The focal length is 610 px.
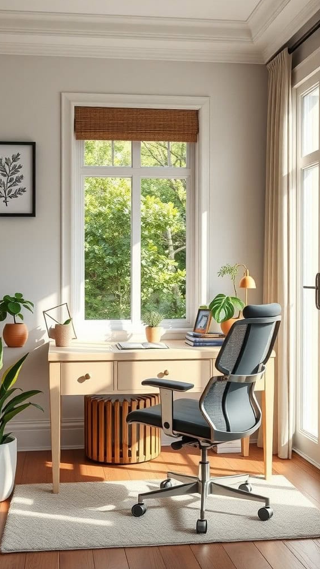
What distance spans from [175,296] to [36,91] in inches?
66.3

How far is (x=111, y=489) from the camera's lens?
329 cm

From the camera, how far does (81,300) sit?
13.7 ft

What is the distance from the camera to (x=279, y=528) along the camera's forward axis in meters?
2.79

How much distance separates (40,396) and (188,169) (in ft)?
6.15

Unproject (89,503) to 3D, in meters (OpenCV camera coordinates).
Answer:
(-0.36, 1.11, 3.09)

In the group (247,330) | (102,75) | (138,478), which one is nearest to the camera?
(247,330)

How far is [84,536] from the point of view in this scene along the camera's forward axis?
8.94 ft

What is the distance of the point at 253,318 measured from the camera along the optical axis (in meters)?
2.72

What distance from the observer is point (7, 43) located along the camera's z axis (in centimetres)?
396

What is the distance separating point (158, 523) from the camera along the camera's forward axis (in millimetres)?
2843

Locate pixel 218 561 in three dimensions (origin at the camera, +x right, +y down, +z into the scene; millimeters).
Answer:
(241, 1141, 2508)

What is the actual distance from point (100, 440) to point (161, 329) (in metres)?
0.78

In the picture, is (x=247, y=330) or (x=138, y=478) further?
(x=138, y=478)

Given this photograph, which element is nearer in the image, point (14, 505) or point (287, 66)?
point (14, 505)

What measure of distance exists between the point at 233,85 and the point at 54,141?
51.4 inches

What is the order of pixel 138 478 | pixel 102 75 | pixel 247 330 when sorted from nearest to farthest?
pixel 247 330, pixel 138 478, pixel 102 75

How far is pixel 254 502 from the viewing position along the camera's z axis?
3.13 m

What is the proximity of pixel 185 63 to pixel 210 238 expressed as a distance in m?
1.21

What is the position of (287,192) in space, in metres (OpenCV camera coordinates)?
(0.82, -0.59, 3.90)

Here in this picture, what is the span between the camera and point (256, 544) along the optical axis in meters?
2.66

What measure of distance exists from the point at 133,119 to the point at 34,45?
0.80 meters
